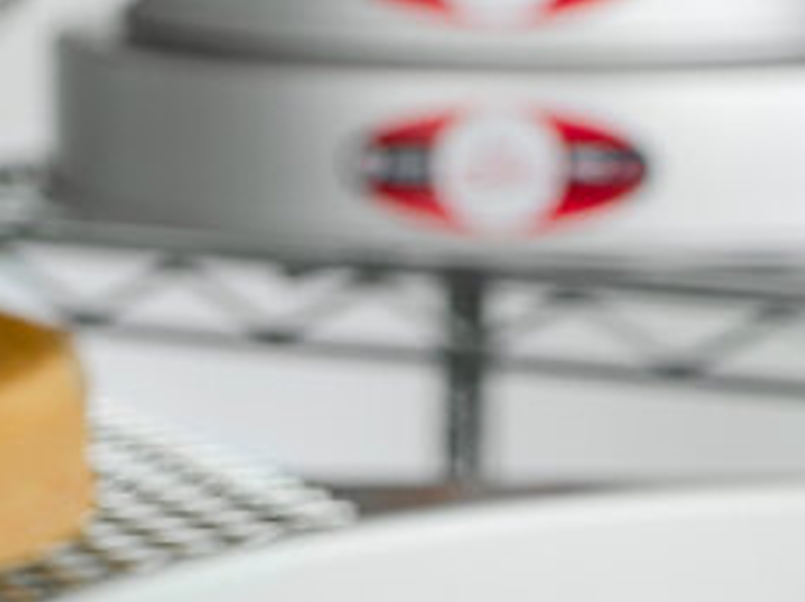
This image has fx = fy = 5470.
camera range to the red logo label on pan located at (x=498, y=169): 1.59 metres
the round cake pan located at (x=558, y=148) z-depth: 1.60 metres
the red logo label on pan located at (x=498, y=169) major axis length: 0.08 metres
